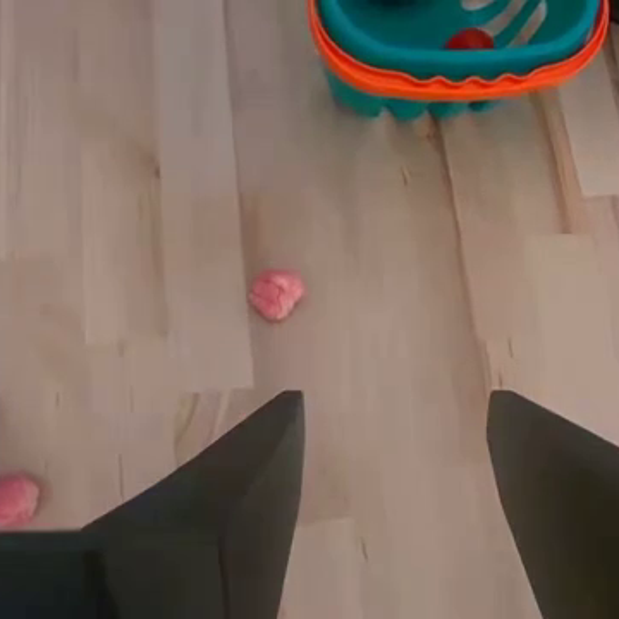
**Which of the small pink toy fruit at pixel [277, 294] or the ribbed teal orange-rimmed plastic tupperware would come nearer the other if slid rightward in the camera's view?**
the small pink toy fruit

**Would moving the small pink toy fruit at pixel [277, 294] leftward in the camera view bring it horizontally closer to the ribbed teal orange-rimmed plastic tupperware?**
no

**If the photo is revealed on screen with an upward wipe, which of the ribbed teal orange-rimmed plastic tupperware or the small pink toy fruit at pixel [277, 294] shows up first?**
the small pink toy fruit

